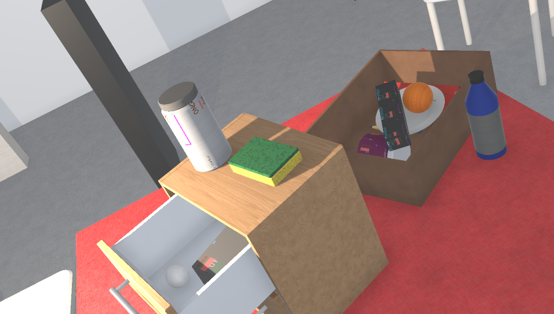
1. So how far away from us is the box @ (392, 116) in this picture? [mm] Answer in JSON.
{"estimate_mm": 1203}
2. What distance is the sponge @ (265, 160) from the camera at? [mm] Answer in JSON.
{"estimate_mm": 914}
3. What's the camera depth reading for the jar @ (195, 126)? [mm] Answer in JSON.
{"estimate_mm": 940}
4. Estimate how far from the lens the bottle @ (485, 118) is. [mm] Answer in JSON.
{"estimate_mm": 1115}
